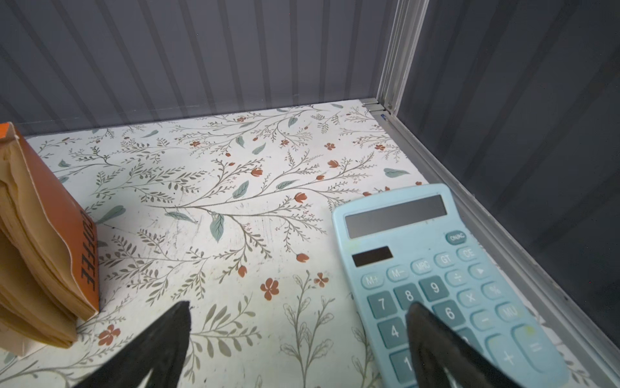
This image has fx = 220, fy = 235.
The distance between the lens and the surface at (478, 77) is 11.0 in.
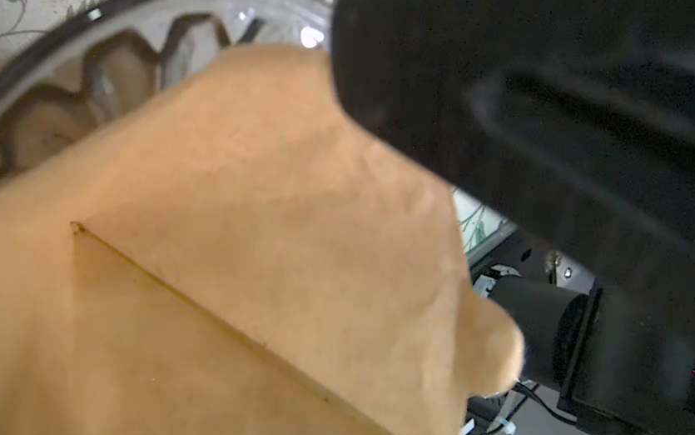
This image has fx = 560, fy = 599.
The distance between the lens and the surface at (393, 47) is 2.2 in.
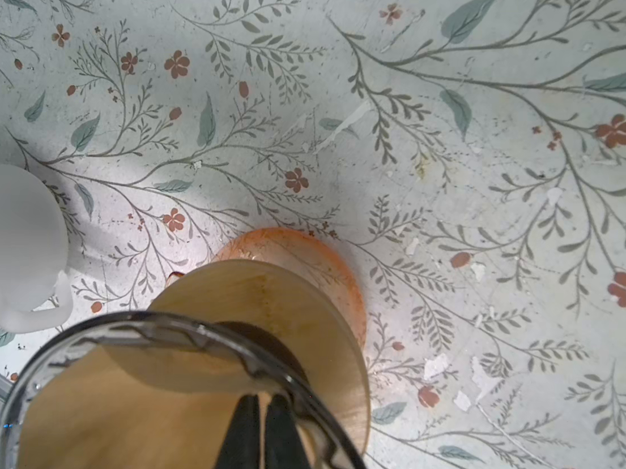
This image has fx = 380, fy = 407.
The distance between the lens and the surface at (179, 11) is 8.8 in.
